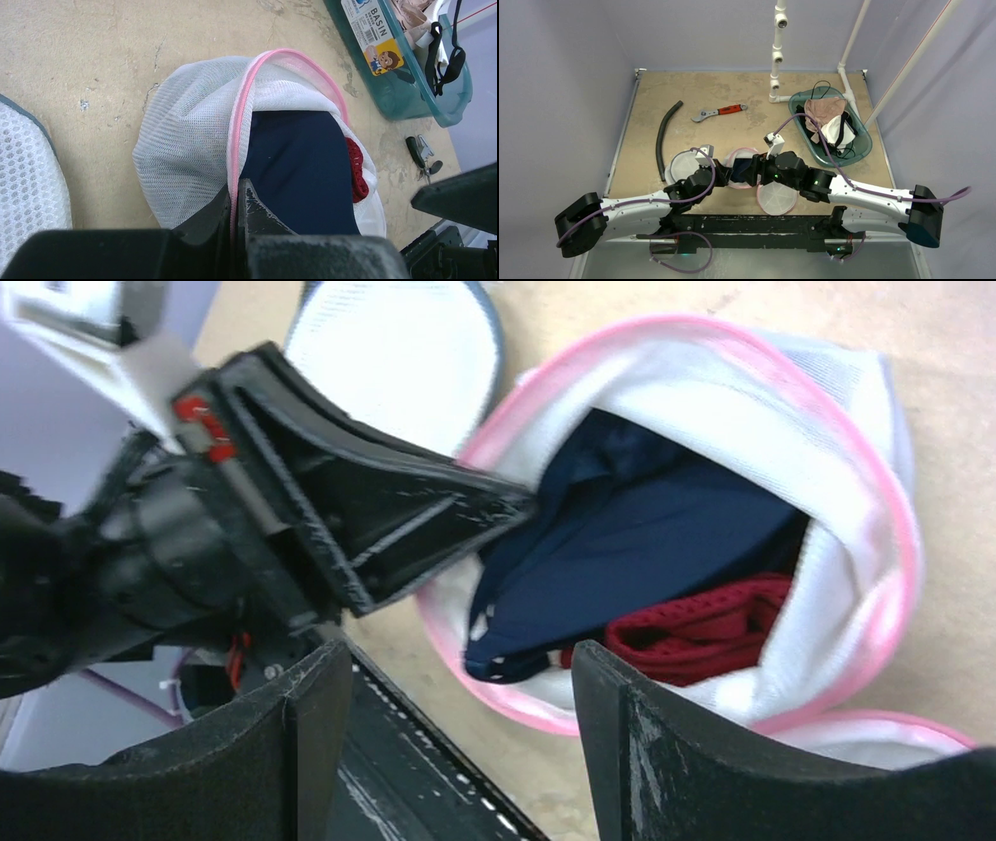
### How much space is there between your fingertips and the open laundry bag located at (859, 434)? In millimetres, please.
roughly 132 mm

